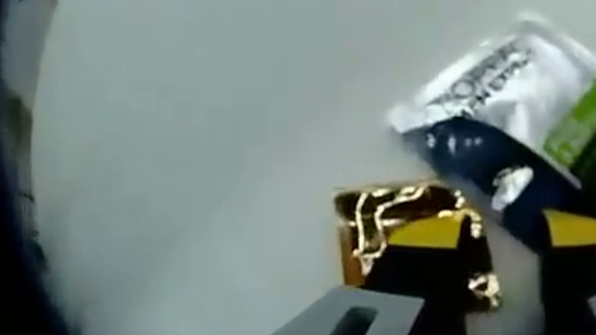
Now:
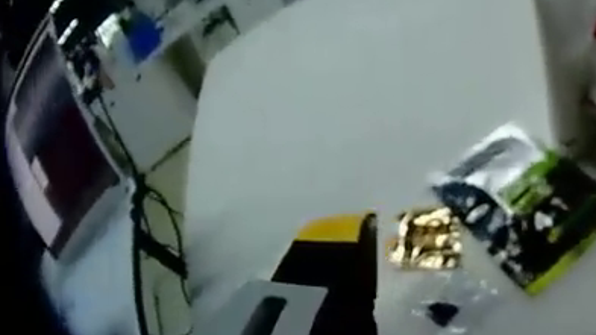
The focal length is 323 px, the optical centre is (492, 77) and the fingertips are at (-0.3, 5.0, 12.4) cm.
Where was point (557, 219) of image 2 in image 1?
out of view
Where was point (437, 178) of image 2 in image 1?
[402, 117]
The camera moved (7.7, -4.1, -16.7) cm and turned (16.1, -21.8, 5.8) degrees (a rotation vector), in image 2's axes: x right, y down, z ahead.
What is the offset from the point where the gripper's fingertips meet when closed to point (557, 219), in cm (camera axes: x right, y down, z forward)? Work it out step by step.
Same point in image 1: out of view, so can't triangulate
Depth by eye ≈ 25.4 cm
Right of the camera ≈ 5.5 cm
Down from the camera ≈ 12.1 cm
Offset = (right, down, depth) − fingertips = (5.5, 12.1, 25.4) − (-0.3, 5.0, 12.4) = (5.8, 7.1, 13.0) cm
Between the fingers? no
